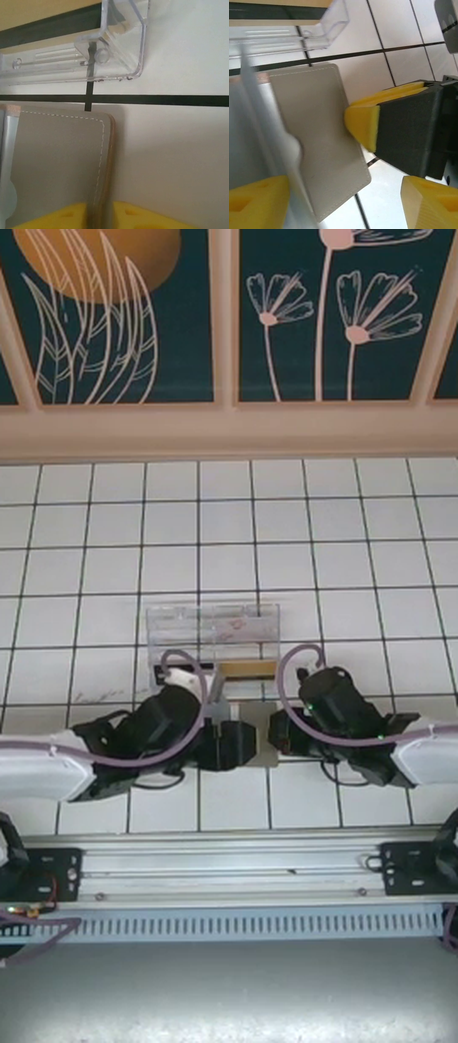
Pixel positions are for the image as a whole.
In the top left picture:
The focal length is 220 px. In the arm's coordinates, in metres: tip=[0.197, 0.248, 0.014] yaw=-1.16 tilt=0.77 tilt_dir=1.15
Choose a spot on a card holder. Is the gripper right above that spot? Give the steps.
Card holder: pixel (57, 164)
Where the gripper would land: (100, 212)
Gap right in the picture ~ -0.020 m
Gap up in the picture ~ 0.021 m
Picture right, in the arm's axes = (cos(yaw), sin(yaw)) = (cos(-1.16), sin(-1.16)) = (0.399, -0.917)
Picture up, in the arm's axes = (-sin(yaw), cos(yaw)) = (0.917, 0.399)
Move = gap right * picture right + gap up * picture up = -0.020 * (0.399, -0.917) + 0.021 * (0.917, 0.399) = (0.011, 0.027) m
Target = tip + move = (0.197, 0.248) + (0.011, 0.027) = (0.208, 0.275) m
Length of the move = sqrt(0.011**2 + 0.027**2) = 0.029 m
Lined up (within 0.02 m)? 0.029 >= 0.02, so no
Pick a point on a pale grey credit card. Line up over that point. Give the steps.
Pale grey credit card: pixel (8, 158)
Where the gripper would land: (100, 212)
Gap right in the picture ~ -0.062 m
Gap up in the picture ~ 0.024 m
Picture right, in the arm's axes = (cos(yaw), sin(yaw)) = (cos(-1.16), sin(-1.16)) = (0.399, -0.917)
Picture up, in the arm's axes = (-sin(yaw), cos(yaw)) = (0.917, 0.399)
Move = gap right * picture right + gap up * picture up = -0.062 * (0.399, -0.917) + 0.024 * (0.917, 0.399) = (-0.003, 0.066) m
Target = tip + move = (0.197, 0.248) + (-0.003, 0.066) = (0.194, 0.314) m
Length of the move = sqrt((-0.003)**2 + 0.066**2) = 0.066 m
Lined up already (within 0.02 m)? 0.066 >= 0.02, so no
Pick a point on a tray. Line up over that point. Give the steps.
Tray: pixel (112, 49)
Where the gripper would land: (100, 212)
Gap right in the picture ~ 0.006 m
Gap up in the picture ~ 0.072 m
Picture right, in the arm's axes = (cos(yaw), sin(yaw)) = (cos(-1.16), sin(-1.16)) = (0.399, -0.917)
Picture up, in the arm's axes = (-sin(yaw), cos(yaw)) = (0.917, 0.399)
Move = gap right * picture right + gap up * picture up = 0.006 * (0.399, -0.917) + 0.072 * (0.917, 0.399) = (0.068, 0.023) m
Target = tip + move = (0.197, 0.248) + (0.068, 0.023) = (0.265, 0.271) m
Length of the move = sqrt(0.068**2 + 0.023**2) = 0.072 m
Lined up already (within 0.02 m)? 0.072 >= 0.02, so no
